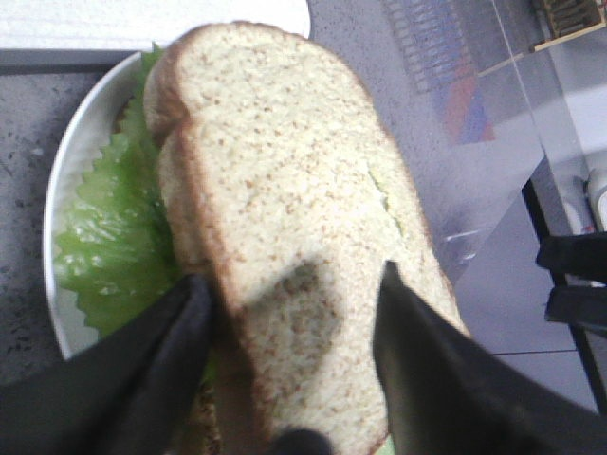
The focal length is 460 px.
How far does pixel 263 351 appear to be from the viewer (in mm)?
124

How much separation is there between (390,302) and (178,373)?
51mm

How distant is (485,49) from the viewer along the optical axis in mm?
692

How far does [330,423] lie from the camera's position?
5.25 inches

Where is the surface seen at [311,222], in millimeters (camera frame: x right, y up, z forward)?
(2, -5, 141)

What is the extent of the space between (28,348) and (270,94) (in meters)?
0.104

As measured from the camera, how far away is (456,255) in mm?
406

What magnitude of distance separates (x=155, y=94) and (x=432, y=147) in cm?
32.7

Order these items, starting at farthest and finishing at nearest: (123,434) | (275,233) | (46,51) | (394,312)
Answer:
(46,51)
(275,233)
(394,312)
(123,434)

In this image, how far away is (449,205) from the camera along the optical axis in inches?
16.63

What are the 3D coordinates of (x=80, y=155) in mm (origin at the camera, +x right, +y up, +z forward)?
(-70, 16, 147)

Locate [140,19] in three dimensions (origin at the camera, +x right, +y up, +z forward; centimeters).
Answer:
(-6.6, 7.6, 19.0)

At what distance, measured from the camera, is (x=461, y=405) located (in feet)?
0.256

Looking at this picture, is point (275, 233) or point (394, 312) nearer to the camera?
point (394, 312)

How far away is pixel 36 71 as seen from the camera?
15.6 centimetres

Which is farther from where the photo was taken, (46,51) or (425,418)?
(46,51)

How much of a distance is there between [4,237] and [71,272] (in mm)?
23

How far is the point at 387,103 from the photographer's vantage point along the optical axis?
373 mm

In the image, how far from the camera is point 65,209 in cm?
13.9

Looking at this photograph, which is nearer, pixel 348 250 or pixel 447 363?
pixel 447 363

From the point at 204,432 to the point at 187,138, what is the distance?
83 mm

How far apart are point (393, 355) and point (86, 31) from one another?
0.152 metres

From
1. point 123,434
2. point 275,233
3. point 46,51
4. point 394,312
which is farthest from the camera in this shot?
point 46,51
